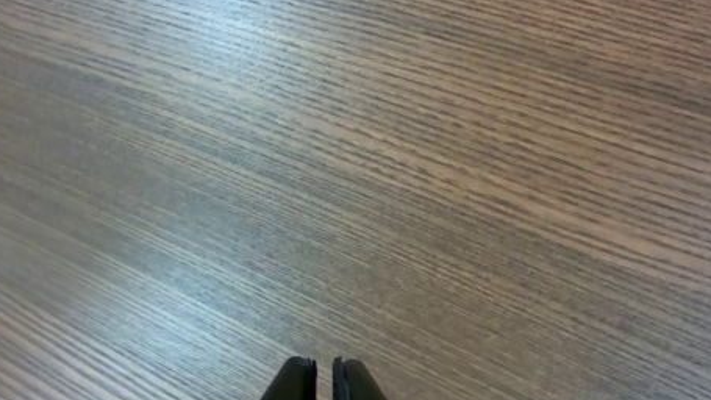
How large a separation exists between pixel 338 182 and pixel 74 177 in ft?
0.430

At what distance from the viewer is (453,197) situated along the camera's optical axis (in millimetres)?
180

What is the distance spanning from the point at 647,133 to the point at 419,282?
0.088 metres

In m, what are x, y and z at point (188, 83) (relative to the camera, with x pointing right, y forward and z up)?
(-0.069, 0.205, 0.048)

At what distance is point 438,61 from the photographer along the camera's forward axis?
17.5 centimetres

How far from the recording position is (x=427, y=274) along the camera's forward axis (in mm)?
187

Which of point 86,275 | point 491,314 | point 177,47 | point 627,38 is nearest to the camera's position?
point 627,38

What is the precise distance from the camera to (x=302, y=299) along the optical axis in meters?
0.203

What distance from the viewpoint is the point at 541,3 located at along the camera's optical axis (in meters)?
0.164

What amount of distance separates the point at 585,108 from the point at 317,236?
0.103 metres

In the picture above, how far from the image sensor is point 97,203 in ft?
0.745

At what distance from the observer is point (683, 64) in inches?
6.12

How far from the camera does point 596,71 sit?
162mm

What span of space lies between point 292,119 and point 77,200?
4.64 inches

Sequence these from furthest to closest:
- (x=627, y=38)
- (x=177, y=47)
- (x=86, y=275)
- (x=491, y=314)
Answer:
(x=86, y=275)
(x=177, y=47)
(x=491, y=314)
(x=627, y=38)

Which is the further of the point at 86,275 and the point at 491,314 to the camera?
the point at 86,275

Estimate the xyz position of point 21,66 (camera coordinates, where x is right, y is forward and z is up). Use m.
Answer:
(-0.160, 0.230, 0.064)

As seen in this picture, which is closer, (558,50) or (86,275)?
(558,50)

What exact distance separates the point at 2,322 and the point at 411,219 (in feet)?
0.752

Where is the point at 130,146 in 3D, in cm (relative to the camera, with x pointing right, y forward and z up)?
(-9.9, 21.7, 2.4)

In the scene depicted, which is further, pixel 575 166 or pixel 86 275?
pixel 86 275

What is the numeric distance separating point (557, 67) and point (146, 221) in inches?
6.88

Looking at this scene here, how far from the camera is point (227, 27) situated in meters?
0.196
